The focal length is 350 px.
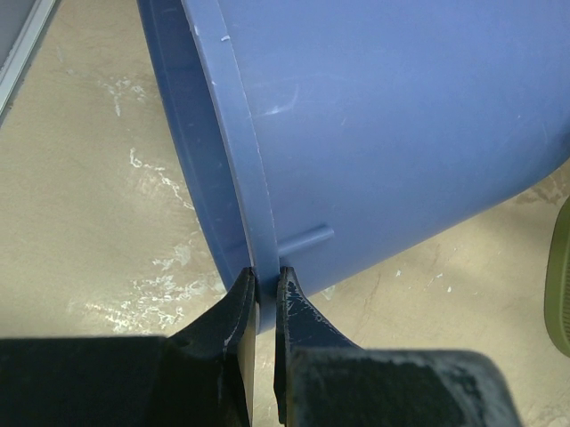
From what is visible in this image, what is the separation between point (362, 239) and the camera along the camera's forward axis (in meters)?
0.148

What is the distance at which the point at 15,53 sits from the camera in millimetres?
310

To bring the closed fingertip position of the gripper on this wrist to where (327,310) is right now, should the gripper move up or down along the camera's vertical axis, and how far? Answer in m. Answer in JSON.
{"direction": "down", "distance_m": 0.077}

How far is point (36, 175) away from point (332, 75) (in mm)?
307

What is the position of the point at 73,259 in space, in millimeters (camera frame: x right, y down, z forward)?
(-197, 39, 313)

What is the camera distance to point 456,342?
0.412m

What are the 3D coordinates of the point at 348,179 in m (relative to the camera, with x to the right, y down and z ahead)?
(0.022, -0.014, 0.127)

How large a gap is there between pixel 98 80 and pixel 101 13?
0.199 ft

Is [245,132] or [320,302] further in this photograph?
[320,302]

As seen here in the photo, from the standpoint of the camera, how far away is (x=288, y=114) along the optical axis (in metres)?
0.111

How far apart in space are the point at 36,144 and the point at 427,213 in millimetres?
329

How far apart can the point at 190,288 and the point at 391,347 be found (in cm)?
32.9

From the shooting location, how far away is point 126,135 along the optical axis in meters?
0.321

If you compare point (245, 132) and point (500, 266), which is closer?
point (245, 132)

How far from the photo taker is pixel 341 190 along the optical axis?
5.05 inches

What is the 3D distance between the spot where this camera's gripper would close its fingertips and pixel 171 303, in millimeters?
223

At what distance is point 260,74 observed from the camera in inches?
4.16

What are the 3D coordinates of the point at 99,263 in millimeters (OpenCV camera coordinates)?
(-176, 44, 318)

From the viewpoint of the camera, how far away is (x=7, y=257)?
0.986ft

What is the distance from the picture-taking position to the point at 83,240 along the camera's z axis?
0.314 metres

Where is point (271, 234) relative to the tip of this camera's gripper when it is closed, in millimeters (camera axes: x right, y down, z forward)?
(2, -19, -34)

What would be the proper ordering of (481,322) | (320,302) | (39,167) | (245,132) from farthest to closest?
1. (481,322)
2. (320,302)
3. (39,167)
4. (245,132)

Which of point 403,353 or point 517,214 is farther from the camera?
point 517,214

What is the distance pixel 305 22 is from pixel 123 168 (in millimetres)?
267

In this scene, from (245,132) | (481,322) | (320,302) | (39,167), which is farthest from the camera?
(481,322)

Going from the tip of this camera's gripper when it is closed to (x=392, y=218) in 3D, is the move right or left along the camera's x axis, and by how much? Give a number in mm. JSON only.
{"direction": "right", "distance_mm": 52}

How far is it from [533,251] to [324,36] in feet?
1.483
